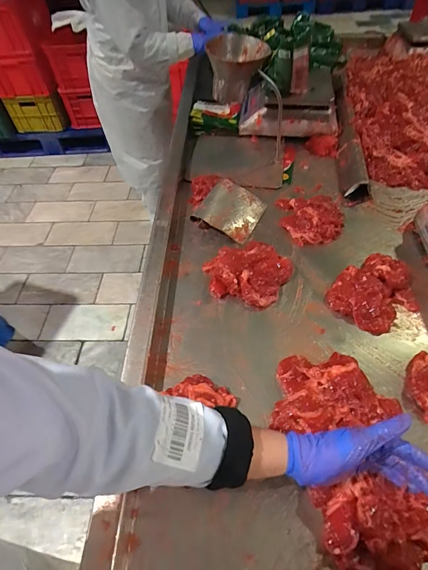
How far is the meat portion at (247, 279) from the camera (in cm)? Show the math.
Edge pixels: (202, 269), (293, 269)
Real size: about 17.9 cm
Apparent size = 293 - 202 = 91 px
Focal length: about 350 px
Depth = focal length * real size / apparent size = 350 * 17.9 / 91 = 68.8 cm
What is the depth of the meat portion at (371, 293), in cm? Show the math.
Edge pixels: (336, 313), (403, 262)
Real size: about 15.5 cm
Apparent size = sqrt((403 - 336)^2 + (313 - 262)^2) = 84 px
Depth = focal length * real size / apparent size = 350 * 15.5 / 84 = 64.6 cm
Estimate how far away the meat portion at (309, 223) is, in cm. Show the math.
Edge pixels: (279, 221), (344, 221)
Real size: about 14.4 cm
Apparent size = 344 - 279 = 65 px
Depth = focal length * real size / apparent size = 350 * 14.4 / 65 = 77.5 cm
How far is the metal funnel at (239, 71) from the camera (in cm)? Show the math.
Edge pixels: (236, 32), (236, 102)
Real size: about 15.9 cm
Apparent size = 102 - 32 = 70 px
Depth = focal length * real size / apparent size = 350 * 15.9 / 70 = 79.5 cm
